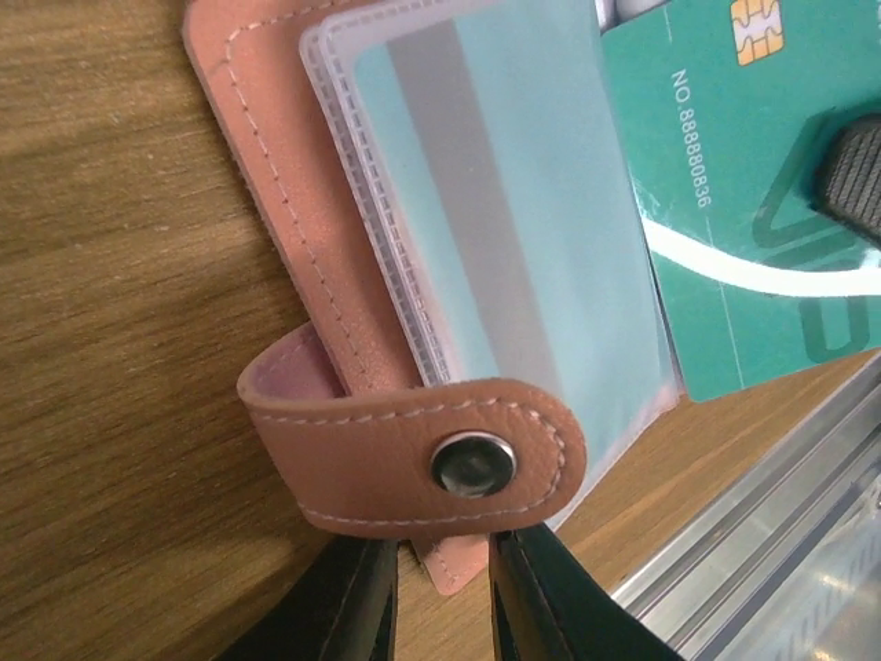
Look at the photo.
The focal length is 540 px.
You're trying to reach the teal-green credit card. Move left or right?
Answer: right
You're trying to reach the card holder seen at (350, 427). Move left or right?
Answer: left
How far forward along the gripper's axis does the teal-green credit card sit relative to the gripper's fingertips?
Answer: about 3.9 centimeters
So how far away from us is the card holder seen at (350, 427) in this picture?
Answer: about 6.1 centimeters
